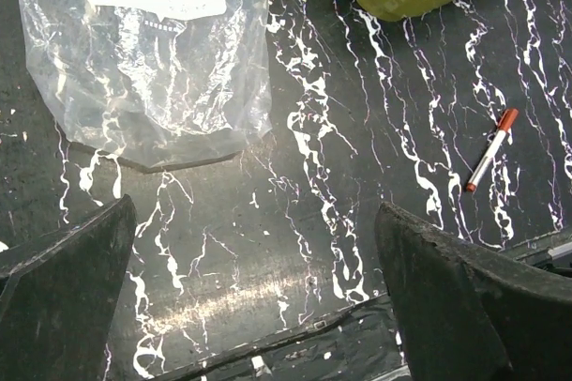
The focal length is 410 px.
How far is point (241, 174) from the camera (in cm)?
41.2
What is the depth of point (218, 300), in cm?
38.4
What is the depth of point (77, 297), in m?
0.102
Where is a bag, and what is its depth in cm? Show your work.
Position in the image: (144, 0)
Edge pixels: (25, 48), (265, 48)
Apparent size = 265 - 25 = 240 px
Real size ≈ 20.7 cm
Depth = focal length * real size / apparent size = 410 * 20.7 / 240 = 35.4 cm
